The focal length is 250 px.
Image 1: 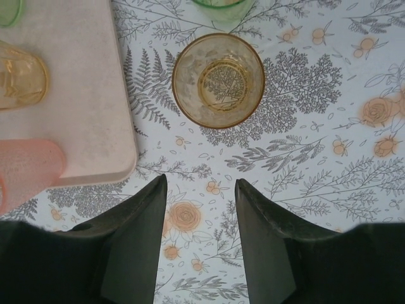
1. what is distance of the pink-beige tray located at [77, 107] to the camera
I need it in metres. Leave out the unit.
0.295
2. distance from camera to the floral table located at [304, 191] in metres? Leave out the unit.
0.281
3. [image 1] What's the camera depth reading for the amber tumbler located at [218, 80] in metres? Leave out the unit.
0.268
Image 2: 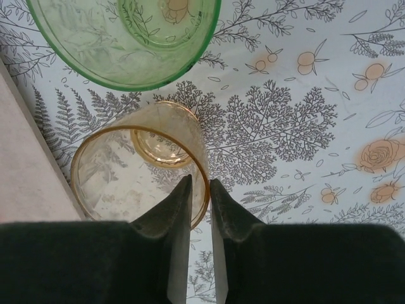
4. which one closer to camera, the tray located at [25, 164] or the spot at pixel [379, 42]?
spot at pixel [379, 42]
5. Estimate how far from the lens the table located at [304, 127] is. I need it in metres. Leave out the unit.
0.189
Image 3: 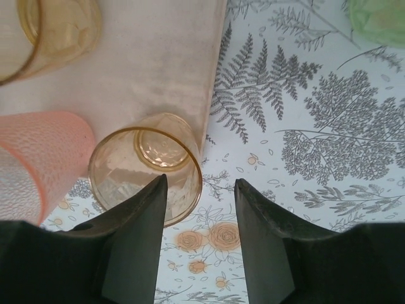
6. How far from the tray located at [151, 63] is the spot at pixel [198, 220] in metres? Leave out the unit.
0.162
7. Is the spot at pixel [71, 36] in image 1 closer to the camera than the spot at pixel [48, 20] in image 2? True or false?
False
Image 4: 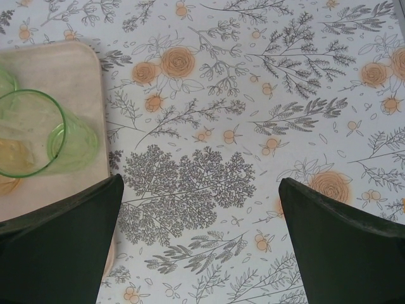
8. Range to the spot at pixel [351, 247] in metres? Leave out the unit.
0.078
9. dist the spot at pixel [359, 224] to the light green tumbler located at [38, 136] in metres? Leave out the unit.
0.309
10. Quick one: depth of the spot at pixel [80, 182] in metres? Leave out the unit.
0.273
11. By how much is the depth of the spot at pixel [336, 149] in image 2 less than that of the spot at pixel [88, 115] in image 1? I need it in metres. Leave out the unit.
0.099
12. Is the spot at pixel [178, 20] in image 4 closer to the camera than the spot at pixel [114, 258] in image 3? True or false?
False
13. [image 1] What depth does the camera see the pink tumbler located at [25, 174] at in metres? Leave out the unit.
0.241
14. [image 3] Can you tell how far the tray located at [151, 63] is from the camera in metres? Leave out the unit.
0.206
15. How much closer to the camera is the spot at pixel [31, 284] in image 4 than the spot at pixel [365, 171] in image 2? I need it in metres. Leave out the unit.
0.130
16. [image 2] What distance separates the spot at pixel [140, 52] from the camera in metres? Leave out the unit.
0.171
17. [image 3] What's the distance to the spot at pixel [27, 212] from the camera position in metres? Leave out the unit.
0.144
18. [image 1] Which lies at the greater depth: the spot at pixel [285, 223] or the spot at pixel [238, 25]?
spot at pixel [238, 25]
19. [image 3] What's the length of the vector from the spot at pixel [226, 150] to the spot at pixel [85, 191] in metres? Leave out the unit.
0.153
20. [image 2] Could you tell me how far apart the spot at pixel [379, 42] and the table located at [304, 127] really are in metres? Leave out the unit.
0.071
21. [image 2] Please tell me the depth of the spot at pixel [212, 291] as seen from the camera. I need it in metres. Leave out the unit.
0.284
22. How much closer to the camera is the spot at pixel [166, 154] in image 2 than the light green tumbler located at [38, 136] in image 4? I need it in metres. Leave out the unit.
0.074
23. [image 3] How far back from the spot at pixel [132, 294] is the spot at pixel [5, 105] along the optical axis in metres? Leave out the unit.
0.142
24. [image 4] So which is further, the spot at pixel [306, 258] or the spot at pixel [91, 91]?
spot at pixel [91, 91]
